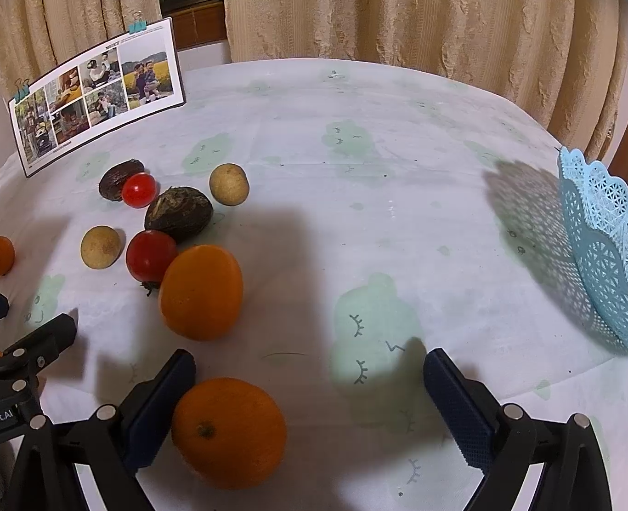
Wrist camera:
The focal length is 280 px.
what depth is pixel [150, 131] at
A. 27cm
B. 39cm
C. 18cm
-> A.
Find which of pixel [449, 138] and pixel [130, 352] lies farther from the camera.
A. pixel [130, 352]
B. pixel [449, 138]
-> B.
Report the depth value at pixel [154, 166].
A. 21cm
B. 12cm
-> A.
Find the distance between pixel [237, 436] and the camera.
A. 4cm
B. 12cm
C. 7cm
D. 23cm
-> C.
